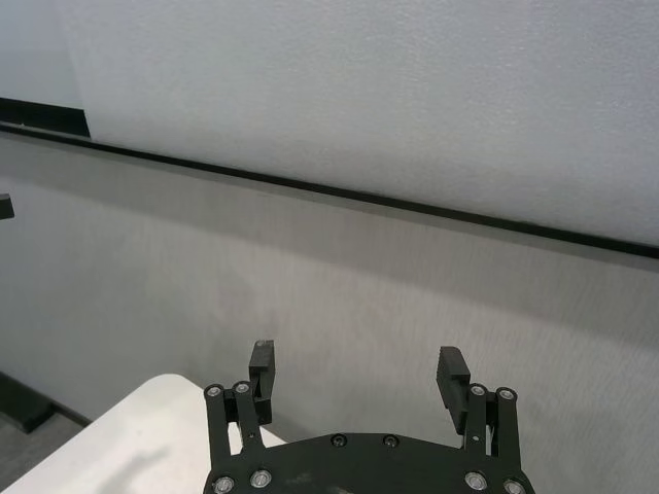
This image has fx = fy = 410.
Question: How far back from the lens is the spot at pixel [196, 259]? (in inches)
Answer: ~28.6 in.

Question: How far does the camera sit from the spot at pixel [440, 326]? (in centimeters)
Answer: ~53.1 cm.

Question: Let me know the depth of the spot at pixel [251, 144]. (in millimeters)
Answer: ~559 mm.

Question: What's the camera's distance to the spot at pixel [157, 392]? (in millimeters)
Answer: ~720 mm.

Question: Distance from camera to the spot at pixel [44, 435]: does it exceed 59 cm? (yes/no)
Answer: Yes.

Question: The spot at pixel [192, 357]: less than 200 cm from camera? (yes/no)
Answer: Yes.

